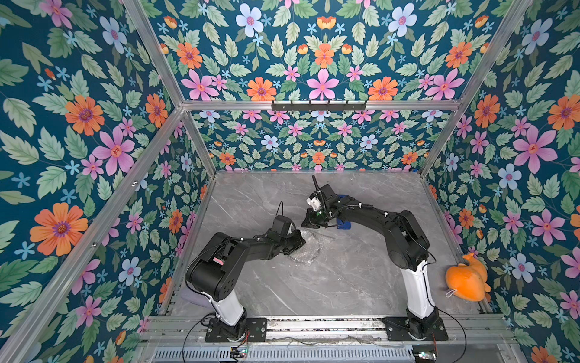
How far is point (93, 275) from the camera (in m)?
0.59
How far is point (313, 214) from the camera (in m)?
0.87
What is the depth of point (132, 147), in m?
0.72
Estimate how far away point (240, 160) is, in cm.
120.9
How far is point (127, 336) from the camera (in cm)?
69.4
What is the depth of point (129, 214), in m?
0.71
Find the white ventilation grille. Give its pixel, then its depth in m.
(157, 353), 0.713 m
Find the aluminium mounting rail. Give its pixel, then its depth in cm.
(156, 329), 77.1 cm
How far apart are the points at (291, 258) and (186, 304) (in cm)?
41.0
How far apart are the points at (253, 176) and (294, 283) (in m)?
0.61
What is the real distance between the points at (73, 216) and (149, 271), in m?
0.34
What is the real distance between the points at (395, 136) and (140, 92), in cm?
106.3
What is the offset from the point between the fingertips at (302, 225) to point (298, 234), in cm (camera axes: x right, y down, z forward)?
-1.3, 2.3, -8.8
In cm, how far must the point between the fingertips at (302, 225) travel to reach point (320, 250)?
12.9
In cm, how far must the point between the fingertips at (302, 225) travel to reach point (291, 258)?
14.2
